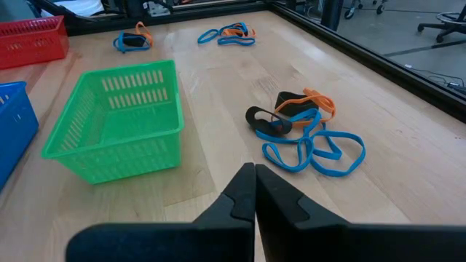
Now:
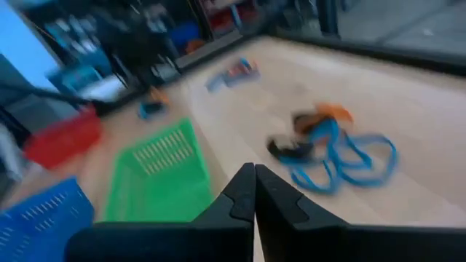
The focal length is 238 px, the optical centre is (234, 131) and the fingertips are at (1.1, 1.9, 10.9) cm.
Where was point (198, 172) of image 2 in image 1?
[171, 119]
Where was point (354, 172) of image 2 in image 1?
[322, 161]
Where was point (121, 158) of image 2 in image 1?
[86, 80]
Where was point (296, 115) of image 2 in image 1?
[282, 93]
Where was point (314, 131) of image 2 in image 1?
[295, 113]
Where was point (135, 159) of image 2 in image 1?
[102, 85]
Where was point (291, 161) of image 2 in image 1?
[266, 136]
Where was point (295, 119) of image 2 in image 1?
[280, 96]
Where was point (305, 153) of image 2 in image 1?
[282, 134]
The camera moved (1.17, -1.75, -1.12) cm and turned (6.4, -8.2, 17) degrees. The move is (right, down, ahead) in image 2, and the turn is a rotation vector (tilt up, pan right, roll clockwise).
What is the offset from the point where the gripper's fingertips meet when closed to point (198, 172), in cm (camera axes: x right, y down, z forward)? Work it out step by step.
In image 1: (171, 119)
Lens distortion: small, but the shift is too small to rely on once the turn is undone
Depth ≈ 31.9 cm
Right of the camera = (x - centre x) * depth / focal length = (198 - 234) * 31.9 / 238 = -4.8 cm
Down from the camera = (y - centre y) * depth / focal length = (172 - 131) * 31.9 / 238 = 5.5 cm
From the fingertips = (right, down, depth) - fingertips = (-4.8, 5.5, 31.9) - (1.1, 1.9, 10.9) = (-5.9, 3.6, 21.0) cm
Between the fingers? no
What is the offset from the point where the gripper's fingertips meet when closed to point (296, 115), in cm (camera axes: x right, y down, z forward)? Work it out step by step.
In image 1: (282, 93)
Lens distortion: small
With the camera's turn undone = (282, 93) rotated by (-6.4, 8.2, -17) degrees = (307, 101)
Disparity in y = 101 - 115 = -14 px
Pixels from centre = 101 - 131 = -30 px
Depth = (focal length * move down - pixels from centre * move ahead) / disparity = (238 * (-1.75) - (-30) * (-1.12)) / (-14) = (-416.5 - 33.6) / (-14) = -450.1 / (-14) = 32.1 cm
Right of the camera = (x - centre x) * depth / focal length = (296 - 234) * 32.1 / 238 = 8.4 cm
Down from the camera = (y - centre y) * depth / focal length = (115 - 131) * 32.1 / 238 = -2.2 cm
From the fingertips = (right, down, depth) - fingertips = (8.4, -2.2, 32.1) - (1.1, 1.9, 10.9) = (7.3, -4.1, 21.2) cm
Between the fingers? no
